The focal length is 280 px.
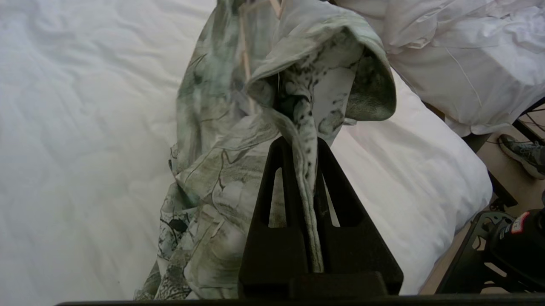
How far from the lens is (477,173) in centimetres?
50.7

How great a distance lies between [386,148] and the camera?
0.463 meters

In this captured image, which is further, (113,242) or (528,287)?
(528,287)

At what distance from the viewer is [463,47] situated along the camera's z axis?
0.834m

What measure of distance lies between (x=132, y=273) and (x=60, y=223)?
100mm

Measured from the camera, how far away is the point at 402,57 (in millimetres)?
970

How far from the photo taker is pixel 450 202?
17.91 inches

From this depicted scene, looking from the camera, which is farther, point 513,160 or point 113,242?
point 513,160

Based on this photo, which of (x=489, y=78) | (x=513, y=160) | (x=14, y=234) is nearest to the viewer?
(x=14, y=234)

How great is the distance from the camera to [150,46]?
1.445 feet

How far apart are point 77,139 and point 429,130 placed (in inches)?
22.05

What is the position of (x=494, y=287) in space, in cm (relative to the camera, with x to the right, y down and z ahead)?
(34.2, 20.0, 42.3)

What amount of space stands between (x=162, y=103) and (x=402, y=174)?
0.388m

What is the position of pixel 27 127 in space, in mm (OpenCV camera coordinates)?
(-307, -39, 345)

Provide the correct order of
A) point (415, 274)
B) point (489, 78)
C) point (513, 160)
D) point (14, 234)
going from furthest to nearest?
point (513, 160) > point (489, 78) > point (415, 274) > point (14, 234)

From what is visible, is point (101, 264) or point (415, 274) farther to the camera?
point (415, 274)

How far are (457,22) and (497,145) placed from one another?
93.5 cm

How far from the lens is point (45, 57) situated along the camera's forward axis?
1.275 feet

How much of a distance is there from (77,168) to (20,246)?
9.8cm

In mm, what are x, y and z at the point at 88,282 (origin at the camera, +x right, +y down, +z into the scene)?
(-196, 134, 294)

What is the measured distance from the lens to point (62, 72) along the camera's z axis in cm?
38.7

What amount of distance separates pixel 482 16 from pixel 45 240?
1127 millimetres

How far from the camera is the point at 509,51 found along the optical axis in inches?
31.26
